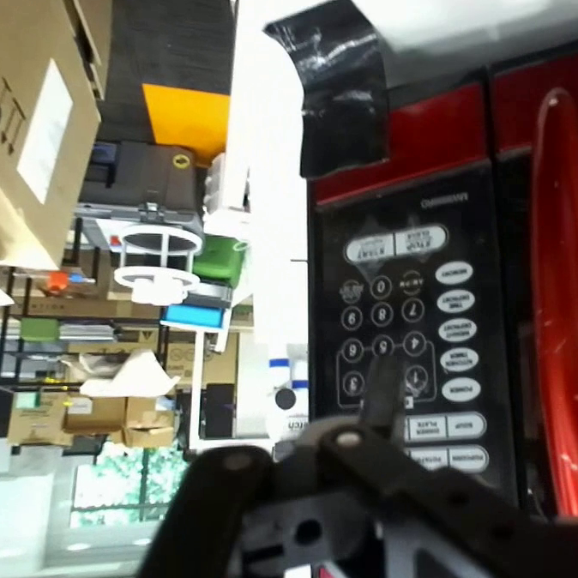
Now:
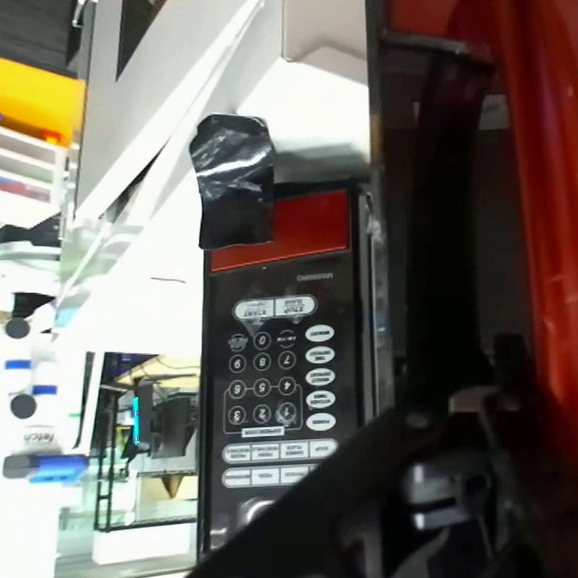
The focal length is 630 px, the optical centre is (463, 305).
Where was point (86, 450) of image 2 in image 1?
hidden
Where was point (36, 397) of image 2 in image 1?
[295, 391]
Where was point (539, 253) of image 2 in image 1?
moved
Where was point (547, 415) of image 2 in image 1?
moved
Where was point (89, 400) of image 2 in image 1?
hidden
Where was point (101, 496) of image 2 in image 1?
hidden
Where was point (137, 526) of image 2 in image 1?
hidden
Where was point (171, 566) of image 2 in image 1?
hidden
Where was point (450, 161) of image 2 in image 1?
out of view
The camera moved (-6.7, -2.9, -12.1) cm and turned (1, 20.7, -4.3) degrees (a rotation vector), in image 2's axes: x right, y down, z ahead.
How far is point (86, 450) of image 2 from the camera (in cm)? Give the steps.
Same point in image 1: hidden, so can't triangulate
Depth ≈ 303.7 cm
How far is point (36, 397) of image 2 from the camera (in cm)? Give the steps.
Same point in image 1: (295, 391)
Lens distortion: small
With the camera's turn undone = (295, 391) rotated by (-1, -20.7, 4.3) degrees = (2, 395)
Parallax in x = 2 - 36 = -34 px
Pixels from centre = 2 - 463 = -461 px
Depth = (focal length × move right - pixels from centre × move ahead) / parallax = (630 × (-6.7) - (-461) × (-12.1)) / (-34) = (-4221 - 5578.1) / (-34) = -9799.1 / (-34) = 288.2 cm
